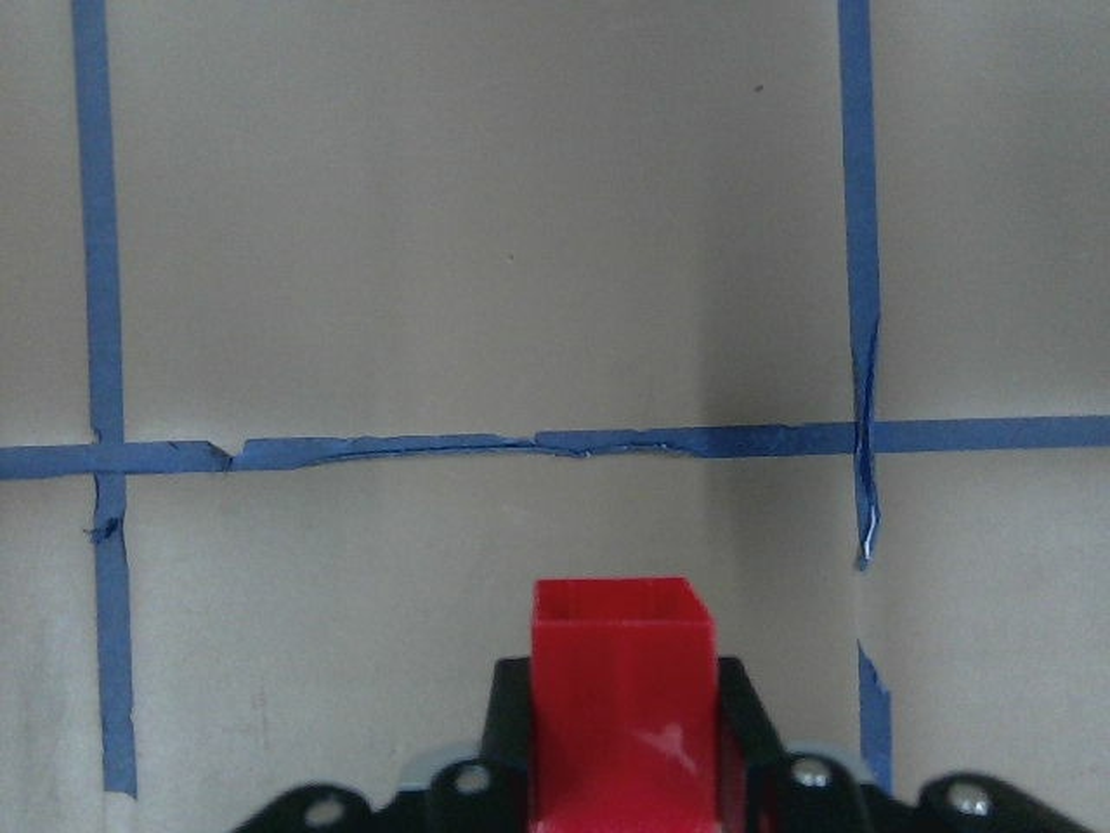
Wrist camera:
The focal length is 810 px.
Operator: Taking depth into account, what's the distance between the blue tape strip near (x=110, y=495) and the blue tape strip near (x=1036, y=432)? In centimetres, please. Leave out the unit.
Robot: 29.1
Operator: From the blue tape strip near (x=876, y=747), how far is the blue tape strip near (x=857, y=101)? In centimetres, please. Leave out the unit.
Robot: 20.4
